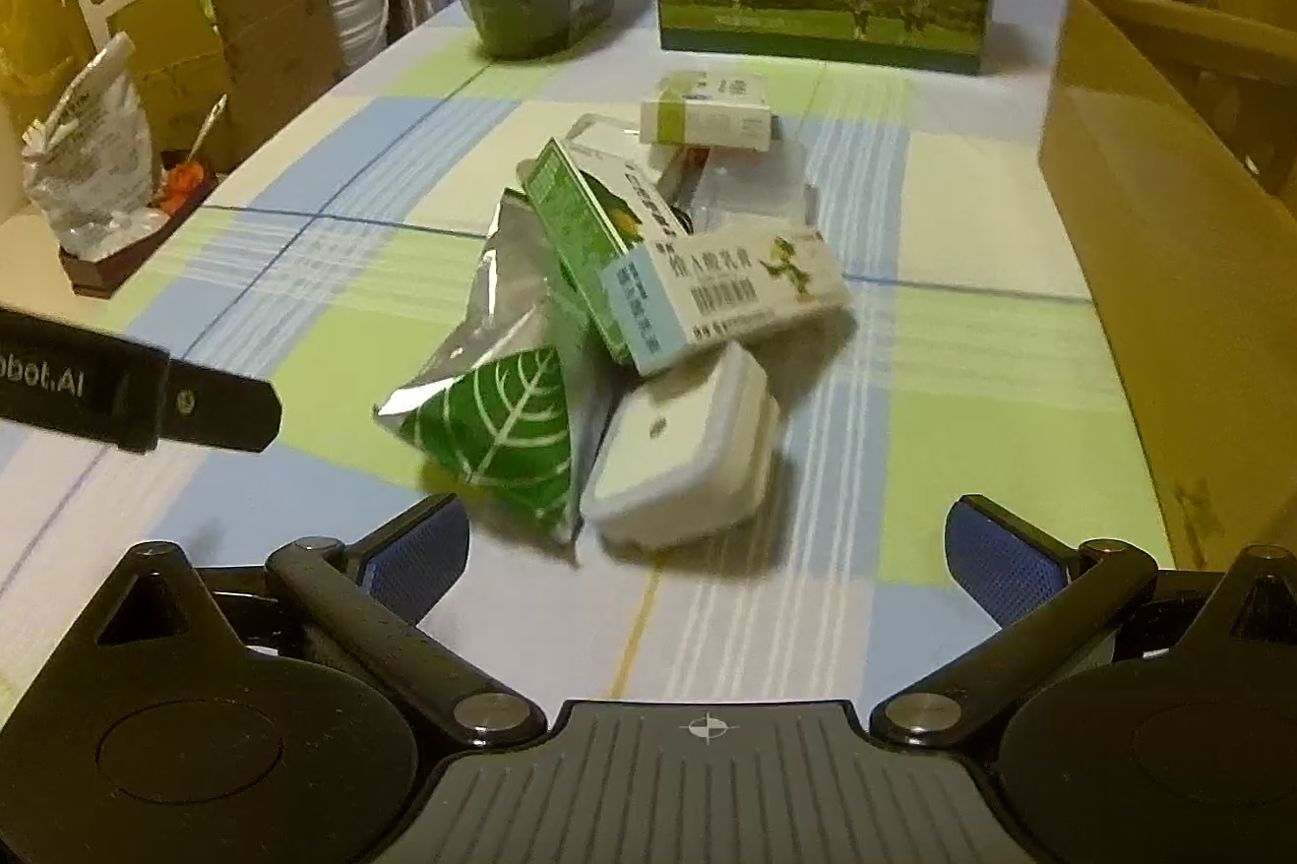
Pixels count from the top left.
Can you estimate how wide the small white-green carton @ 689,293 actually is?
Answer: 4.3 cm
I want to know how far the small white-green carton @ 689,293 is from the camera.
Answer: 24.8 cm
